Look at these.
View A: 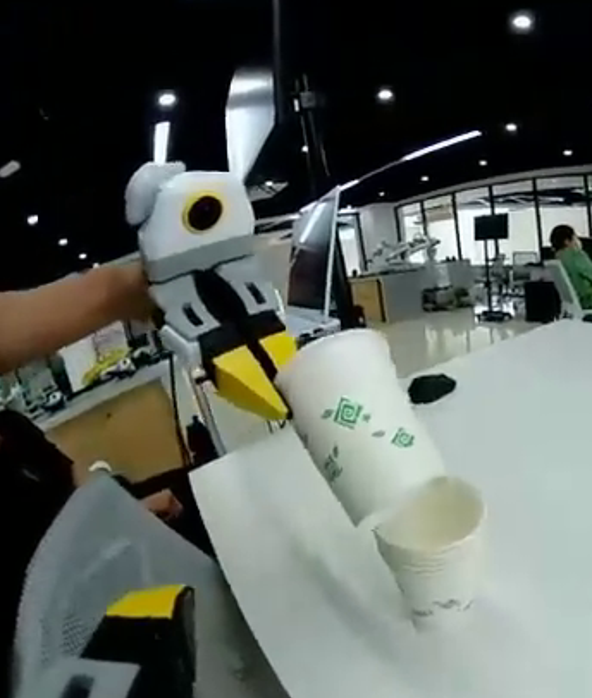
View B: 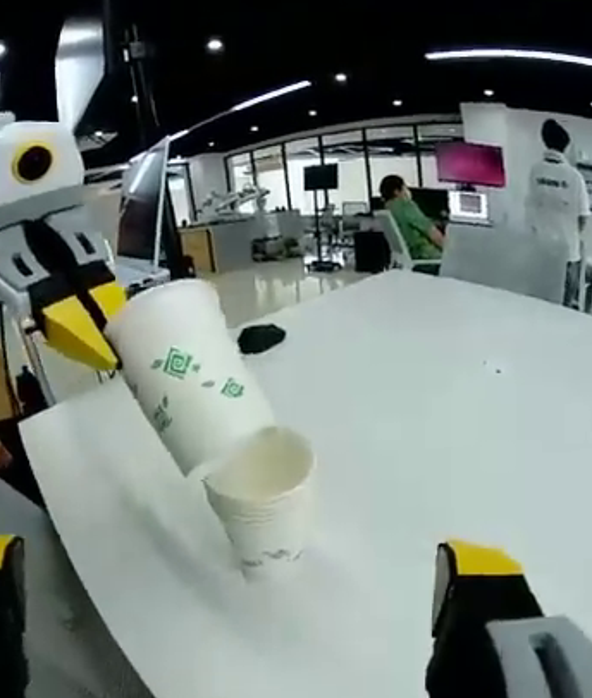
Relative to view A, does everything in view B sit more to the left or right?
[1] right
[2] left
[2]
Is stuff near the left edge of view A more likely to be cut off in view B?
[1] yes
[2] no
[1]
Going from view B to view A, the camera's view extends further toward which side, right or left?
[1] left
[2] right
[1]
